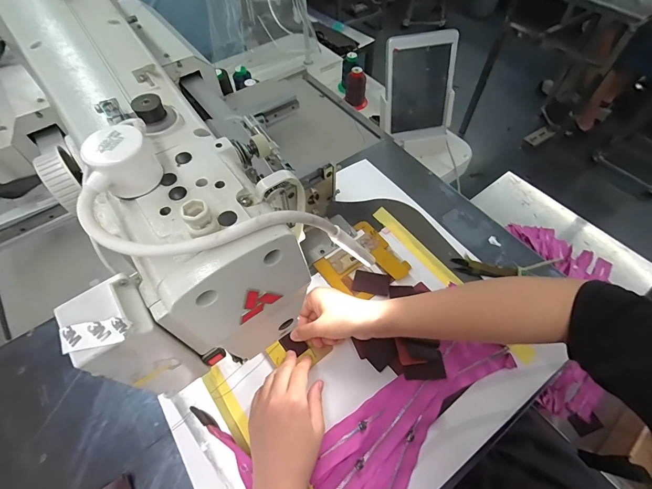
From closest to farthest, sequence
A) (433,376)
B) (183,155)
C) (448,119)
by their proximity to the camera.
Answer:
(183,155)
(433,376)
(448,119)

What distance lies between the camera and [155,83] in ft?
1.038

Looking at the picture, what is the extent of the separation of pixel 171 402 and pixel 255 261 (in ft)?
0.941

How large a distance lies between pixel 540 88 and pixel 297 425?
2.670 m

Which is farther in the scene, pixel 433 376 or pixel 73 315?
pixel 433 376

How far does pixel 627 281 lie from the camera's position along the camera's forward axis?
82.7 cm

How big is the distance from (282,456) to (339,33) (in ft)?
6.282

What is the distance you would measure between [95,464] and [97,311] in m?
0.292

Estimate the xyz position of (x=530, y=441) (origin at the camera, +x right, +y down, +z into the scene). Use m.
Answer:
(0.308, 0.297, 0.498)

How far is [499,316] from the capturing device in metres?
0.330

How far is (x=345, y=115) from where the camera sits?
71.9cm

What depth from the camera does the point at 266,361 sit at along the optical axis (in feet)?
1.389

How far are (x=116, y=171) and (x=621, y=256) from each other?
41.47 inches

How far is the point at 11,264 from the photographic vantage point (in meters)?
0.495

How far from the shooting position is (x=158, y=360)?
0.234 meters

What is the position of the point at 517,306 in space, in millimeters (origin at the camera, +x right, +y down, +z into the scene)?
(186, 61, 322)

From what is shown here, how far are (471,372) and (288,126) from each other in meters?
0.521

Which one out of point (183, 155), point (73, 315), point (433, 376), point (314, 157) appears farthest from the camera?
point (314, 157)

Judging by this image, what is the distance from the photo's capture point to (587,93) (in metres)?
1.740

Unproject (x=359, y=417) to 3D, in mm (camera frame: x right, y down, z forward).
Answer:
(38, 195, 374)

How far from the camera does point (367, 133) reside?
68.7 cm

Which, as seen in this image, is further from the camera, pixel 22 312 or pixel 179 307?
pixel 22 312
